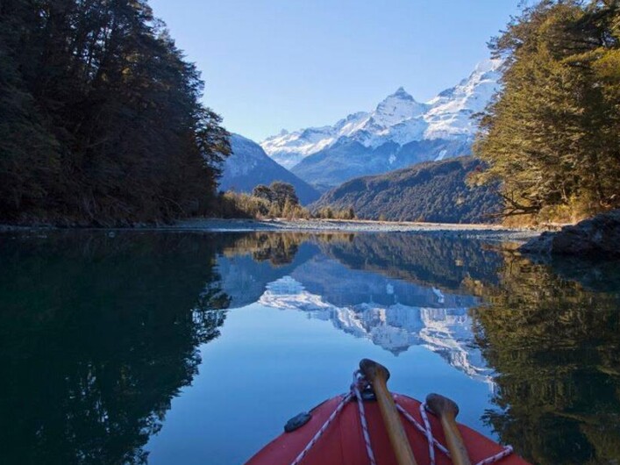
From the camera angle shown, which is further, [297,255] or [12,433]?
[297,255]

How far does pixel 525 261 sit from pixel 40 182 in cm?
1448

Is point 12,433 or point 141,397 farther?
point 141,397

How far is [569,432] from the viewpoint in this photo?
224 cm

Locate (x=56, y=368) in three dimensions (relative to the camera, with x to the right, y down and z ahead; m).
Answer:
(-1.45, 0.78, 3.08)

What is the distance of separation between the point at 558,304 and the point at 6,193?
14.9m

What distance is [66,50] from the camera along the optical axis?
61.1 ft

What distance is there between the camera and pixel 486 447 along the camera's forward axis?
1.57 meters

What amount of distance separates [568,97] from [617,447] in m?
16.8

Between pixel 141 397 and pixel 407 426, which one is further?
pixel 141 397

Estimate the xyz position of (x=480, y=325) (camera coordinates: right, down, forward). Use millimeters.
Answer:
(1468, 805, 4446)

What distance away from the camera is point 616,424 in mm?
2320

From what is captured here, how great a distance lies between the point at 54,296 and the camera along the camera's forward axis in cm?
538

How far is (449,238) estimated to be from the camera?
64.4ft

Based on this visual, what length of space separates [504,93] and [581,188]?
6877 millimetres

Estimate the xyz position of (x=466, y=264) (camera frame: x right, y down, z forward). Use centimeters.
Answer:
(299, 61, 984)

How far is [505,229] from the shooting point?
78.6 feet

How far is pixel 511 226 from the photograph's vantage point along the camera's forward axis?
2617 centimetres

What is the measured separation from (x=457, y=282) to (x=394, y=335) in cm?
336

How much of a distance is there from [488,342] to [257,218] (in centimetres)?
3010

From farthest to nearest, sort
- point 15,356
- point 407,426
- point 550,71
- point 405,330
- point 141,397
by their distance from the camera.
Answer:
point 550,71 > point 405,330 > point 15,356 > point 141,397 > point 407,426

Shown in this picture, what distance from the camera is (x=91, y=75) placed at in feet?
67.2

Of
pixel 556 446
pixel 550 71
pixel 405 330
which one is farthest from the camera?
pixel 550 71
